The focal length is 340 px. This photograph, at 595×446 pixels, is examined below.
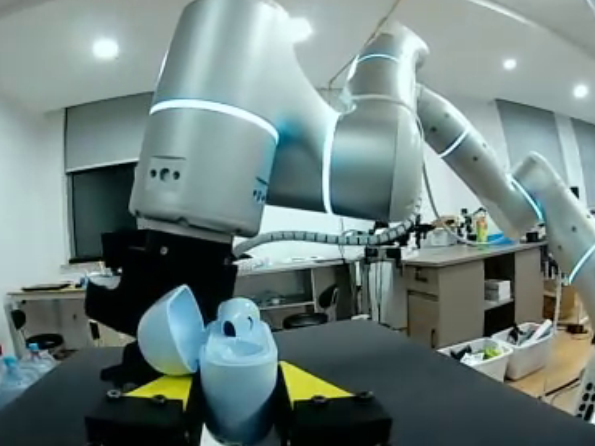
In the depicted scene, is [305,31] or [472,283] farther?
[305,31]

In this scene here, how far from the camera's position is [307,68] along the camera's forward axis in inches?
113.62

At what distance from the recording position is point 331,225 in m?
3.129

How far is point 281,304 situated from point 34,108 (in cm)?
297.8

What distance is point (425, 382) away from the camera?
0.397 meters

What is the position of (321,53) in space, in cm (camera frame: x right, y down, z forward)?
(25.4, -144.2, 264.2)

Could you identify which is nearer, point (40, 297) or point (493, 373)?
point (493, 373)

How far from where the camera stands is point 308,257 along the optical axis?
2.959 meters

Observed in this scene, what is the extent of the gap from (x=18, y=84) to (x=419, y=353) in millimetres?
3132

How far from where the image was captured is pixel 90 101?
2728 millimetres

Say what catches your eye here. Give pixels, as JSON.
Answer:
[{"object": "case", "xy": [230, 364]}]

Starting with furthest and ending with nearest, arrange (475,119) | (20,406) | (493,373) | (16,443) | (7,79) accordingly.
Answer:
1. (475,119)
2. (7,79)
3. (493,373)
4. (20,406)
5. (16,443)

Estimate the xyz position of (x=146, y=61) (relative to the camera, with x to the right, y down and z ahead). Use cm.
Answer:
(-114.6, -131.6, 228.6)

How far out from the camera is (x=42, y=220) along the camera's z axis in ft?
8.334

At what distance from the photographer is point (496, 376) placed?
1373mm

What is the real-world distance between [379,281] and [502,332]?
1.135m

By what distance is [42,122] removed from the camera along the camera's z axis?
259.4 centimetres

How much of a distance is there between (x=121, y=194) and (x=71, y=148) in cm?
73.9
